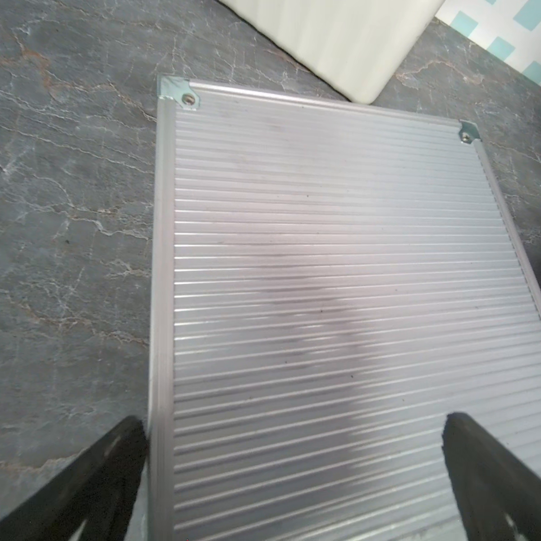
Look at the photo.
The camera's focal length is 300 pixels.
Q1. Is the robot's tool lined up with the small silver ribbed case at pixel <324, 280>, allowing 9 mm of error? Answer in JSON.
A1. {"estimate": false}

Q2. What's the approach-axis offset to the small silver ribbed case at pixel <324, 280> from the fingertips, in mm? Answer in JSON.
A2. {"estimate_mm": 68}

